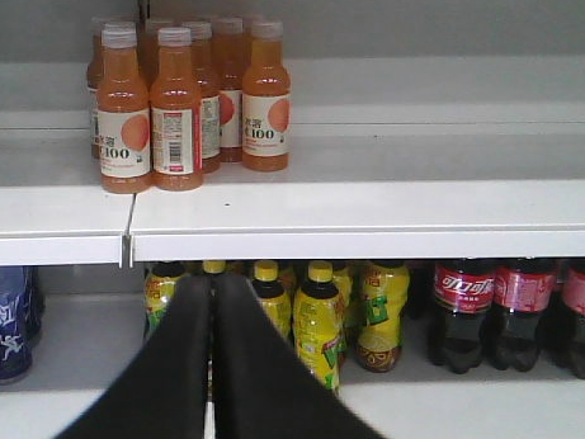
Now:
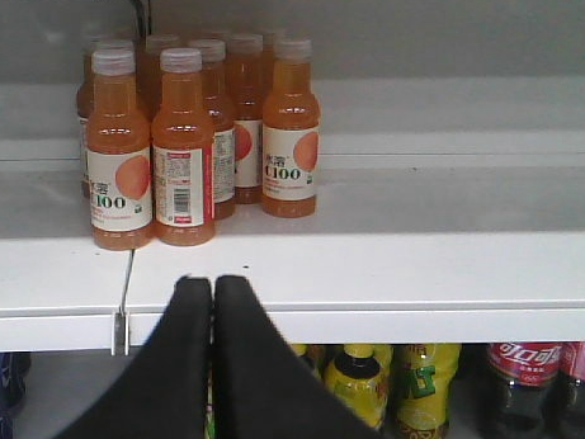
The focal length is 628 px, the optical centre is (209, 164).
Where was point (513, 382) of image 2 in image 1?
[454, 310]
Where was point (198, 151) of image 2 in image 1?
[188, 111]
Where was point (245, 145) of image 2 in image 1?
[228, 111]
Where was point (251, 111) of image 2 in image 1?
[233, 82]
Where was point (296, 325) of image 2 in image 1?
[265, 244]
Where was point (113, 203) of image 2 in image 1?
[119, 154]
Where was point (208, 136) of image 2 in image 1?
[197, 99]
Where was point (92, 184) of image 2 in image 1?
[101, 139]
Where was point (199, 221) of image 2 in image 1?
[190, 170]
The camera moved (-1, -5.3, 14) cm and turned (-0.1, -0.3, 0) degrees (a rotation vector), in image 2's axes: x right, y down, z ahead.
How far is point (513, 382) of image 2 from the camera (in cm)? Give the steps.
Match in image 1: (454, 310)
Lens distortion: small
With the camera's turn undone = (454, 310) rotated by (0.1, 0.3, 0) degrees = (458, 309)
Disparity in y = 309 - 382 = -73 px
Pixels from centre = 309 - 164 = 145 px
Depth = (focal length * move down - pixels from centre * move ahead) / disparity = (628 * (-5.3) - 145 * 14) / (-73) = (-3328.4 - 2030) / (-73) = -5358.4 / (-73) = 73.4 cm
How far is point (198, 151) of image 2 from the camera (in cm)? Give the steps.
Match in image 1: (188, 111)
Lens distortion: small
With the camera's turn undone = (188, 111) rotated by (0.1, 0.3, 0) degrees = (191, 110)
Disparity in y = 110 - 151 = -41 px
Pixels from centre = 110 - 164 = -54 px
Depth = (focal length * move down - pixels from centre * move ahead) / disparity = (628 * (-5.3) - (-54) * 14) / (-41) = (-3328.4 - (-756)) / (-41) = -2572.4 / (-41) = 62.7 cm
